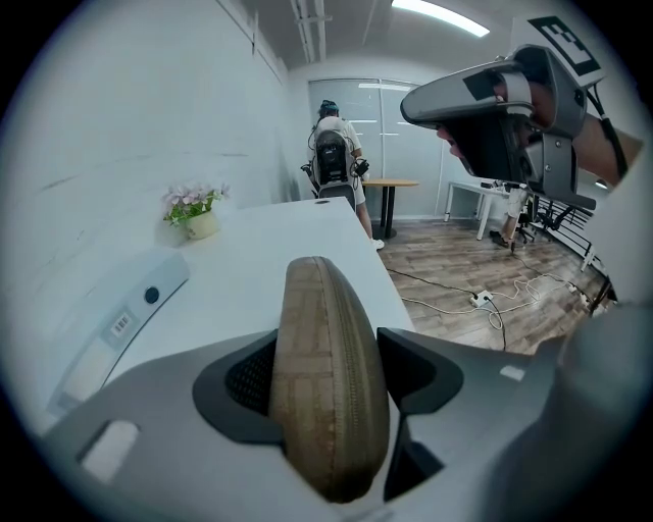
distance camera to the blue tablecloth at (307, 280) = no blue tablecloth in this image
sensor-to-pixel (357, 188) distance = 1.347 m
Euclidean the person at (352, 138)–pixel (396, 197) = 1.553 m
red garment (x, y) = not visible
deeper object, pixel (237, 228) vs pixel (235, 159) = pixel (235, 159)
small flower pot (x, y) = (193, 216)
